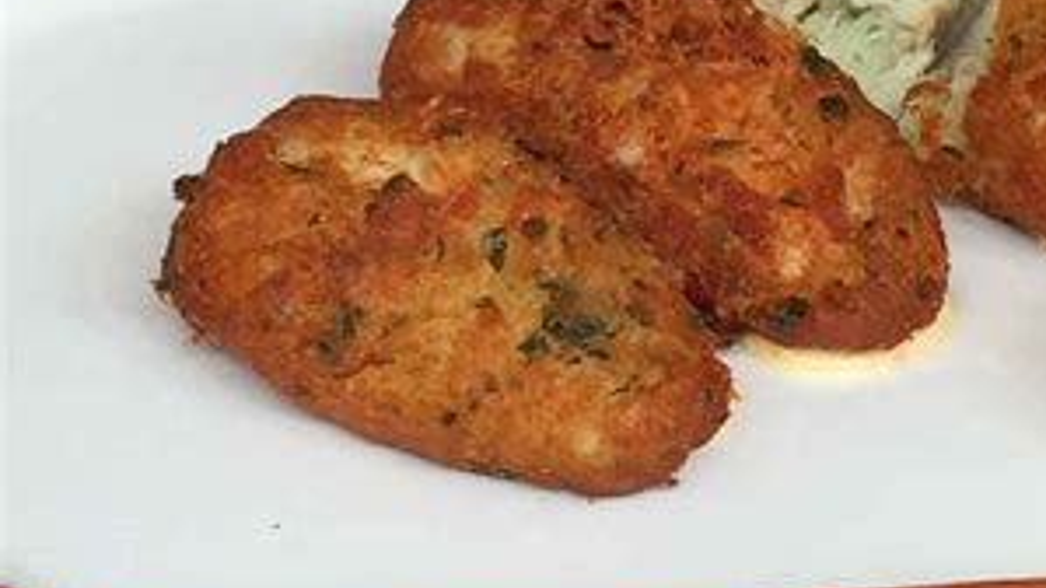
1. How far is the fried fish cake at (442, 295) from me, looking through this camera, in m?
Relative to the camera, the fried fish cake at (442, 295) sits at a depth of 0.630 m.
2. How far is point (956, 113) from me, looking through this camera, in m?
Relative to the camera, point (956, 113) sits at a depth of 0.691 m.
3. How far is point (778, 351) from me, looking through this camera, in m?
Relative to the camera, point (778, 351) sits at a depth of 0.653 m.
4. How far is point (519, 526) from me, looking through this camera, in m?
Relative to the camera, point (519, 526) sits at a depth of 0.614 m.
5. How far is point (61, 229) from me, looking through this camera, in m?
Relative to the camera, point (61, 229) sits at a depth of 0.666 m.
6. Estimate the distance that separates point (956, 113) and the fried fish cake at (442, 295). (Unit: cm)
The straight-line distance between point (956, 113) and the fried fish cake at (442, 295) is 10.0 cm.
